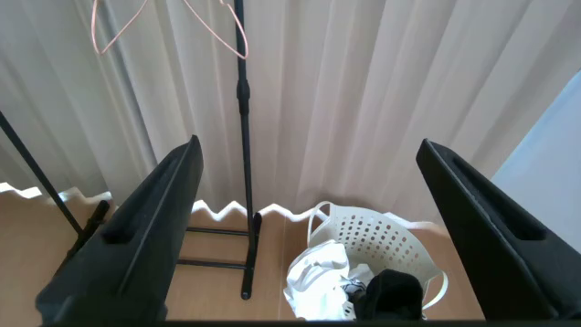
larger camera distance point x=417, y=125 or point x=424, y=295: Point x=417, y=125
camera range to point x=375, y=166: 1234 mm
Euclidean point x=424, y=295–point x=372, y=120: 588 mm
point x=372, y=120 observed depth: 1055 mm
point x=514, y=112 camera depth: 1018 mm
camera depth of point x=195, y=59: 925 mm
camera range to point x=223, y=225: 1428 mm
